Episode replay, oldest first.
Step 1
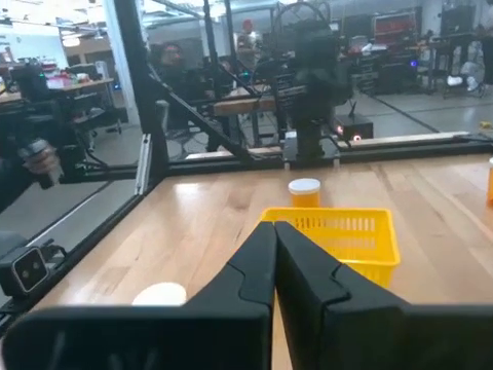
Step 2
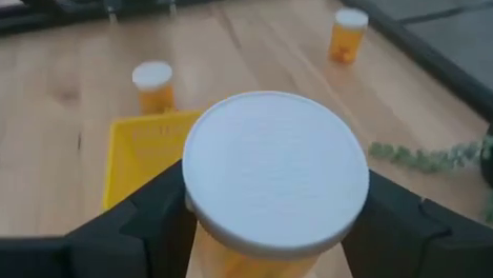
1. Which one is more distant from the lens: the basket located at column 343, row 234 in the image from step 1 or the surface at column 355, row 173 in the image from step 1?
surface at column 355, row 173 in the image from step 1
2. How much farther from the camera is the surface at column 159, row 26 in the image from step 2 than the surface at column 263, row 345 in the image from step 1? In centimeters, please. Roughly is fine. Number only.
53
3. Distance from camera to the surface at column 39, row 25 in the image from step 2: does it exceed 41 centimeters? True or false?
true
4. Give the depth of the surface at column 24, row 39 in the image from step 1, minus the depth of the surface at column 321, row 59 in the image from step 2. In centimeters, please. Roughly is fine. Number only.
315
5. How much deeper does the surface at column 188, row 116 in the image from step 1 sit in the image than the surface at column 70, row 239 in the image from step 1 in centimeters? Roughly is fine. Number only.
14
